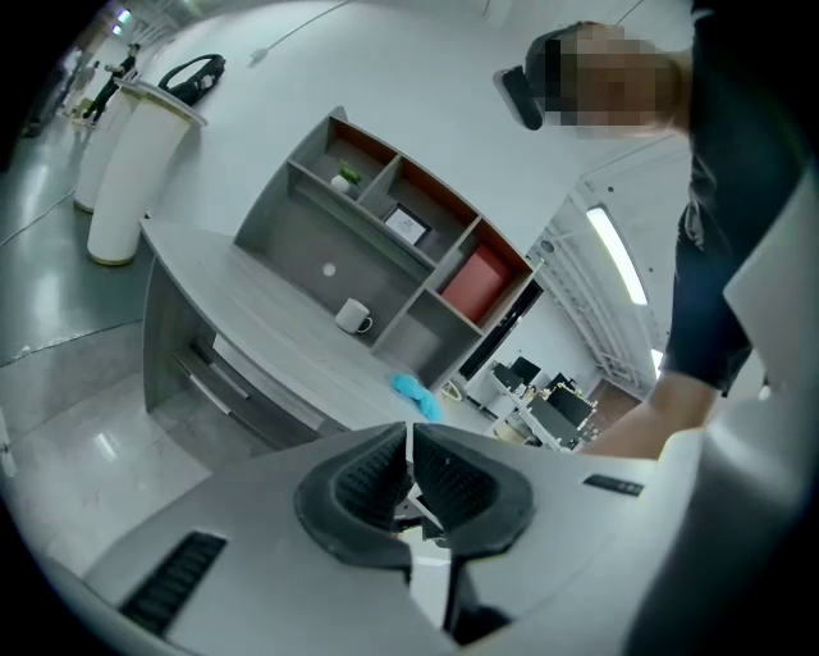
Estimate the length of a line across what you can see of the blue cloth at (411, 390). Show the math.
True span ≈ 18.2 cm
Edges: (395, 375), (442, 418)
Span in pixels = √((442 − 395)² + (418 − 375)²) = 64 px
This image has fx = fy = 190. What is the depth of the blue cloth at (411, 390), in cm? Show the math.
Depth = focal length × true span / span in pixels = 190 × 18.2 / 64 = 54.0 cm
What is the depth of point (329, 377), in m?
0.366
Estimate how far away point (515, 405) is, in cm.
248.0
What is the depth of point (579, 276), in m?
2.262
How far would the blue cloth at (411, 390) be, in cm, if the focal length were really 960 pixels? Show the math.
Depth = focal length × true span / span in pixels = 960 × 18.2 / 64 = 273.0 cm
